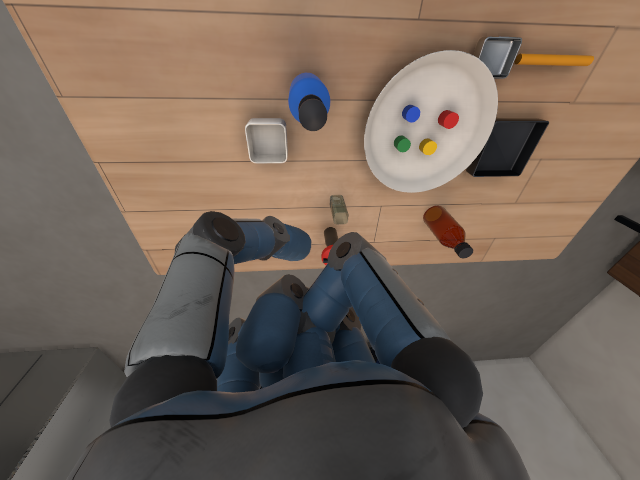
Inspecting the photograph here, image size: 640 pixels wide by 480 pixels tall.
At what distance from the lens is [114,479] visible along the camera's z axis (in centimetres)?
2.8

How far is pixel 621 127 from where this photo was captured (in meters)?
0.554

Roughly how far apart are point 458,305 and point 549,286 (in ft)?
2.638

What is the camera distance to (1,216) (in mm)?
1367

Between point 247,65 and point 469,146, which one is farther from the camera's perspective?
point 469,146

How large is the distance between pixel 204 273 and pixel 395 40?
537mm

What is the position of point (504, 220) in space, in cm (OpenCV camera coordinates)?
(52.6, -5.6, 69.4)

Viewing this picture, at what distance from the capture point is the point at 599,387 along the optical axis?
2339mm

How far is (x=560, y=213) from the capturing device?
0.694 m

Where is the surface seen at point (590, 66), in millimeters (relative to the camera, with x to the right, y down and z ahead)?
(527, -338, 474)

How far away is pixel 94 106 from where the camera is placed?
1.475 feet

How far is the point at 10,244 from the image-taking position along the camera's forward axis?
58.33 inches

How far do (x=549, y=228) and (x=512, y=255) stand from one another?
12.1cm

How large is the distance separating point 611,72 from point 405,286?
0.779m

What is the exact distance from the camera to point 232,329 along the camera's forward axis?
0.105 meters

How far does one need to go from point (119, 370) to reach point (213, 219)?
335.1cm

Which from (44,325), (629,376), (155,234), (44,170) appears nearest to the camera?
(155,234)

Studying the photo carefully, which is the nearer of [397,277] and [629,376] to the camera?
[397,277]

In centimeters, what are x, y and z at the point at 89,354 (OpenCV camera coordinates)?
(-202.3, 100.5, 213.4)

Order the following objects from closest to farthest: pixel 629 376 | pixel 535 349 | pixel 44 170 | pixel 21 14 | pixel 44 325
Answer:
pixel 21 14, pixel 44 170, pixel 44 325, pixel 629 376, pixel 535 349

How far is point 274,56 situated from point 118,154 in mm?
375

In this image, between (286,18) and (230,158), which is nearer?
(286,18)

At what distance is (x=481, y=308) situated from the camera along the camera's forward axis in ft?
7.592
